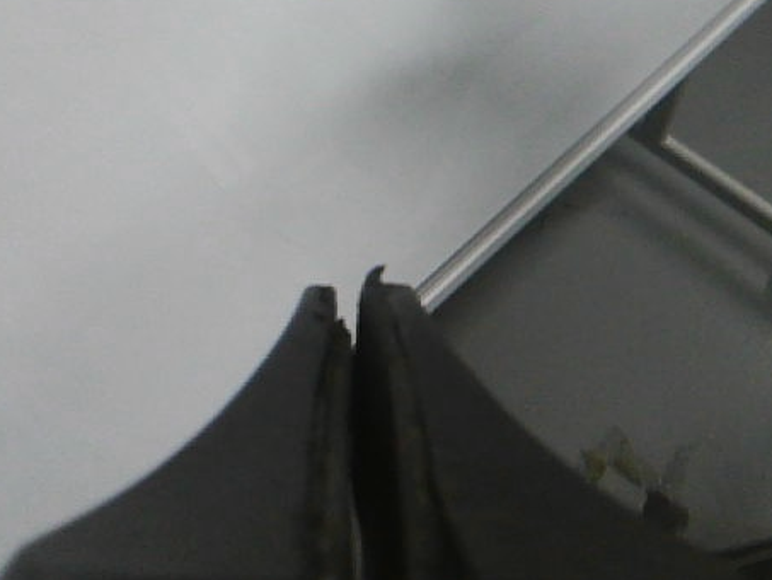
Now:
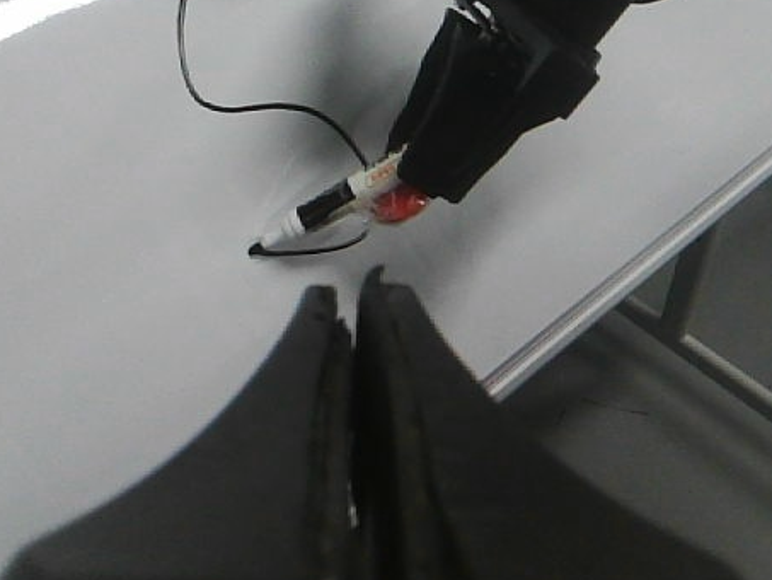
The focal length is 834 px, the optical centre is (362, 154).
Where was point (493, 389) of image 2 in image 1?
[488, 233]
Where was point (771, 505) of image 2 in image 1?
[741, 294]
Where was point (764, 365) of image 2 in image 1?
[741, 163]
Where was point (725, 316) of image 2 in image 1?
[705, 117]
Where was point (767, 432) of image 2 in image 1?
[741, 226]
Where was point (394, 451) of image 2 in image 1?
on the gripper
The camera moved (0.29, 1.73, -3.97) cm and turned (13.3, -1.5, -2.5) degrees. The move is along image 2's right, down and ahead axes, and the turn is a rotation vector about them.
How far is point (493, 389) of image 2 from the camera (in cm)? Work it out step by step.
Same point in image 1: (488, 233)
Lens distortion: small
Without the rotation = (488, 233) rotated by (-13.3, 1.5, 2.5) degrees = (510, 444)
Parallax in y = 444 - 389 = 55 px
Pixels from centre = 444 - 154 = 290 px
Depth = (focal length * move down - pixels from centre * move ahead) / parallax = (834 * 1.73 - 290 * (-3.97)) / 55 = (1442.82 - (-1151.3)) / 55 = 2594.12 / 55 = 47.2 cm
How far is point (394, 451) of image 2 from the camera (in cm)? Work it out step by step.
Same point in image 1: it moves with the camera, so can't triangulate
Estimated depth: about 8.2 cm
